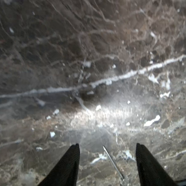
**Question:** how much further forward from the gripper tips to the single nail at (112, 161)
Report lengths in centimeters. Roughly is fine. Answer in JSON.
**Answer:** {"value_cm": 4}

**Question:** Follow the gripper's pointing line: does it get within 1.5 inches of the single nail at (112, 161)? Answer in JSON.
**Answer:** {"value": false}

